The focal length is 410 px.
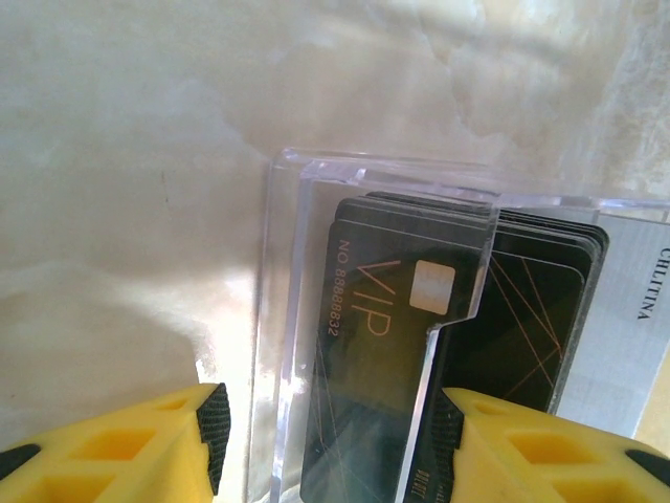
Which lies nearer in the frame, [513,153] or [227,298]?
[227,298]

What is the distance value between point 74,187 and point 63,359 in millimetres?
33

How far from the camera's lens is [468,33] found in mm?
123

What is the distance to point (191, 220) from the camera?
0.085m

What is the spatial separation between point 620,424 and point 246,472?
0.102 m

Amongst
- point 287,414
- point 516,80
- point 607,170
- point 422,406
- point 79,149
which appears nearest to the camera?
point 79,149

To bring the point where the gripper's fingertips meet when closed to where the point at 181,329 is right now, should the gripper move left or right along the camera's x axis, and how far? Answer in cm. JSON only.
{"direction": "left", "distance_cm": 3.3}

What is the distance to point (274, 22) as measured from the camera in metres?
0.084

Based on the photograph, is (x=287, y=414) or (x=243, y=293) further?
(x=287, y=414)

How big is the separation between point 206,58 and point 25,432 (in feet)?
0.255

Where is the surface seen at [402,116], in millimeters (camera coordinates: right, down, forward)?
(21, -39, 115)

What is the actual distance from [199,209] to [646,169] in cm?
32.3

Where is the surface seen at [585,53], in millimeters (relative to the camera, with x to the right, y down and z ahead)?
(111, -87, 176)

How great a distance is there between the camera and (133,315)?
83 mm

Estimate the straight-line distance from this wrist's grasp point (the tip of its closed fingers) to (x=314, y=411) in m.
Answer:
0.014

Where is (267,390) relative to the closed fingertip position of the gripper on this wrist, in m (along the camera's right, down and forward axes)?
(-0.017, 0.003, 0.019)

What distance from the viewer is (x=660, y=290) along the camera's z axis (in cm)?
9.8

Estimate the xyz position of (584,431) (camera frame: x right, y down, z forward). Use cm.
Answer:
(4.3, 3.0, 6.9)

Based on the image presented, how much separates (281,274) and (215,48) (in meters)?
0.052

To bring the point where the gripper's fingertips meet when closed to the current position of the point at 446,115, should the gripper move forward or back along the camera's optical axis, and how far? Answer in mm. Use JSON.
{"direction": "forward", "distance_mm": 34}

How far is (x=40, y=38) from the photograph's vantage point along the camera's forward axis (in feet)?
0.201

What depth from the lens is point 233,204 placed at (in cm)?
9.0

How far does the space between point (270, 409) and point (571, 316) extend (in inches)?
3.12

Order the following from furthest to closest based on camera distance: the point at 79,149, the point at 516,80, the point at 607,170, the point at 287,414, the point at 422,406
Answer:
the point at 607,170
the point at 516,80
the point at 287,414
the point at 422,406
the point at 79,149

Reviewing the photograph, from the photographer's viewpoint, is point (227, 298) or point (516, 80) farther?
point (516, 80)

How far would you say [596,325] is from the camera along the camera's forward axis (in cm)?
10.4

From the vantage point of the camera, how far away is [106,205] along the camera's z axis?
74 millimetres
